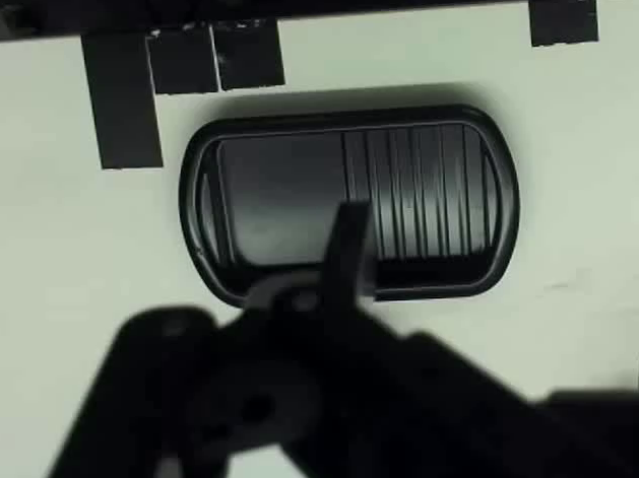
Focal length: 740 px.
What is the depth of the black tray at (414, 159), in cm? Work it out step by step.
Physical size ≈ 26.1 cm
Opposite edges: (181, 215), (518, 198)
Apparent size = √((518 − 181)² + (215 − 198)²) = 337 px
Distance from the camera = focal length × physical size / apparent size = 740 × 26.1 / 337 = 57.3 cm
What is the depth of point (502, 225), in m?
0.574
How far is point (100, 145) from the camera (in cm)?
59.5
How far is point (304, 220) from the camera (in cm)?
59.7
